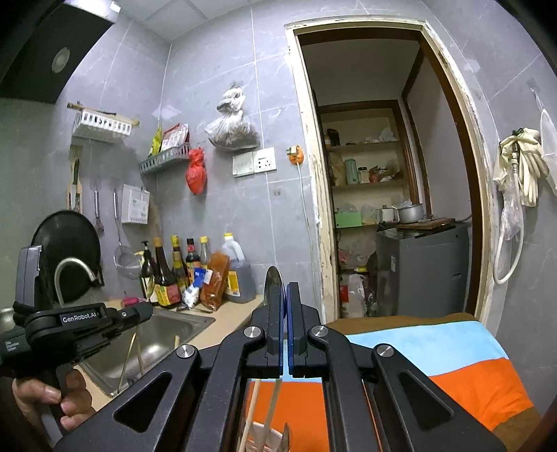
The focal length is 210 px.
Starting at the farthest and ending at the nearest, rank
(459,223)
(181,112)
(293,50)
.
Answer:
(459,223) → (181,112) → (293,50)

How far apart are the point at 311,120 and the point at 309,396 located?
0.809 metres

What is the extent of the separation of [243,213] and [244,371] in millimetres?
760

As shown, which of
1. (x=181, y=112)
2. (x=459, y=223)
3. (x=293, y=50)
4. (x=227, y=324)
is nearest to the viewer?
(x=227, y=324)

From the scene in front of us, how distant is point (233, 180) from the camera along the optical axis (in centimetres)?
80.1

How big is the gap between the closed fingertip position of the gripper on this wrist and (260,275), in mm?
692

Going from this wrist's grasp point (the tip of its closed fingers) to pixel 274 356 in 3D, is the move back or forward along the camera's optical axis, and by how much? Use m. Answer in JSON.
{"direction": "back", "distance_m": 0.060}

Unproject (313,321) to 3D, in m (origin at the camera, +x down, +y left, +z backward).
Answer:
(0.039, -0.015, -0.089)

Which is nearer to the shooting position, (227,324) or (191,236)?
(227,324)

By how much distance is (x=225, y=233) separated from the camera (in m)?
0.832

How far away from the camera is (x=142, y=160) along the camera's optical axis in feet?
2.709

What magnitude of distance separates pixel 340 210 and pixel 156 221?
5.135 ft

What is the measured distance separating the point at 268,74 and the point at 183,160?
52.3 cm

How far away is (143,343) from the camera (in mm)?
598

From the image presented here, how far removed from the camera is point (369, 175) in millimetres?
1858

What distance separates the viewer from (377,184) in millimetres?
1825

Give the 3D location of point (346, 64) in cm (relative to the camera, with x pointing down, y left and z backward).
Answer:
(-131.8, -51.0, -120.9)

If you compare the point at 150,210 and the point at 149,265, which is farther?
the point at 150,210

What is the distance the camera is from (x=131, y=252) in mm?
749

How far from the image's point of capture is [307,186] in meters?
0.732

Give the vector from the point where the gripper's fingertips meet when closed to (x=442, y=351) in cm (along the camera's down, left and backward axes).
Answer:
(18.7, -31.1, -14.5)

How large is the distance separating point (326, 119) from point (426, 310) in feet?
6.252

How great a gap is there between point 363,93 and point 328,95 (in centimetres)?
36.1

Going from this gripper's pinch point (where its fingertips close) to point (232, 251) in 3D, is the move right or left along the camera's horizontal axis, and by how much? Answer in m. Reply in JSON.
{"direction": "left", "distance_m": 0.172}

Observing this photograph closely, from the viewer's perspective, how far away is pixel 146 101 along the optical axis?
0.796 m

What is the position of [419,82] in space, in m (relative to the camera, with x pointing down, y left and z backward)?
(-1.154, -1.055, -1.052)
